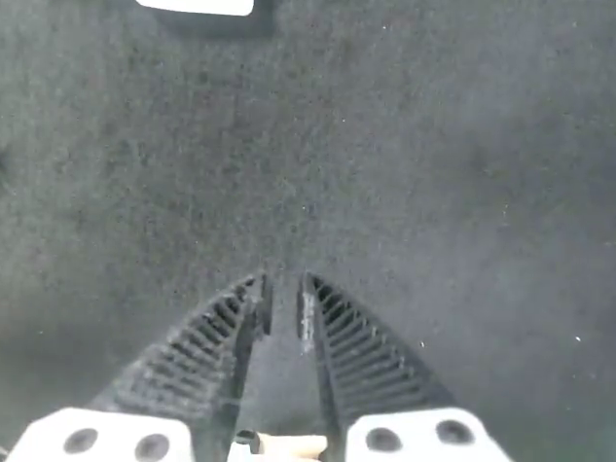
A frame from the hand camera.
<question>From where this photo was taken, how far away is the point at (x=547, y=374)?
Options: 5.9 inches | 9.1 inches | 2.5 inches | 3.8 inches</question>
<answer>9.1 inches</answer>
<question>How far from the point at (x=430, y=46) is the point at (x=547, y=374)?
Options: 44.8 inches | 24.0 inches | 6.9 inches | 12.8 inches</question>
<answer>6.9 inches</answer>
<question>What's the camera depth reading for the point at (x=346, y=426)?
Options: 6.5 inches | 3.0 inches</question>
<answer>3.0 inches</answer>
<question>How far back from the lens is the point at (x=584, y=15)?
Options: 7.5 inches | 0.7 inches | 3.4 inches | 1.6 inches</question>
<answer>7.5 inches</answer>
<question>If I'm looking through this camera, how far away is the point at (x=430, y=46)?
Options: 7.6 inches | 5.2 inches</question>
<answer>7.6 inches</answer>
<question>Find out if the point at (x=37, y=22) is farther than 3 inches from the camera
Options: No | Yes</question>
<answer>Yes</answer>
<question>depth of the point at (x=402, y=242)
Options: 11.9 inches | 8.5 inches</question>
<answer>8.5 inches</answer>
<question>Now find how far the point at (x=37, y=22) is from the point at (x=584, y=15).
Options: 9.4 inches | 4.4 inches | 20.4 inches</question>
<answer>9.4 inches</answer>
